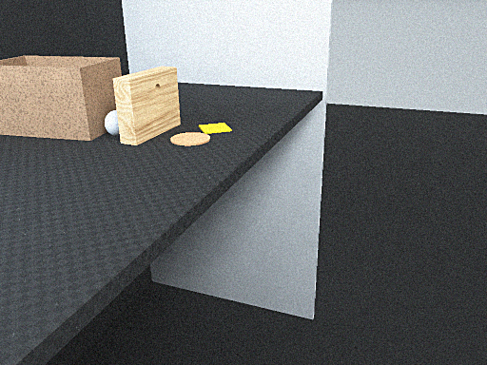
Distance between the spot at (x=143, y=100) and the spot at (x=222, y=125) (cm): 20.7
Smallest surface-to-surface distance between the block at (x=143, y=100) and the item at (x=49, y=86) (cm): 7.5
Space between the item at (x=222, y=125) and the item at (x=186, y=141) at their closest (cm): 0.7
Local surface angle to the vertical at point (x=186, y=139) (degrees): 89
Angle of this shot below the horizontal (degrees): 23
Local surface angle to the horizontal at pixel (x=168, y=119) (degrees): 90
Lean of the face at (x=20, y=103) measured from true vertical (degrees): 0
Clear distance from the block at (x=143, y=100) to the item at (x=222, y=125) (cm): 5.3
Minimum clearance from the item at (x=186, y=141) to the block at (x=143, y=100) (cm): 4.4
